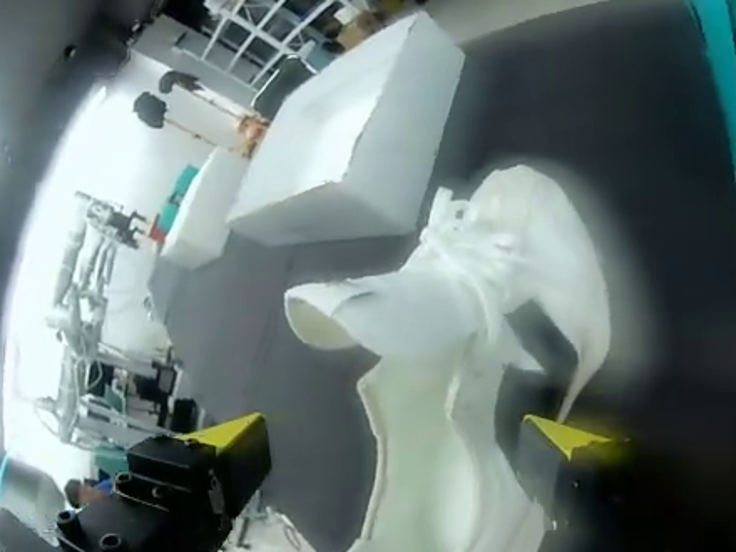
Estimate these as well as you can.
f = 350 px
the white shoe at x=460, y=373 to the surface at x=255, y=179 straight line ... 56.5 cm.
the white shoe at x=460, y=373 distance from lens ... 13.9 cm.
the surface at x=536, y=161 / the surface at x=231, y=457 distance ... 30.5 cm.
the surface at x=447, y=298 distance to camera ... 15.1 cm.
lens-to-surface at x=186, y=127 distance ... 368.3 cm.
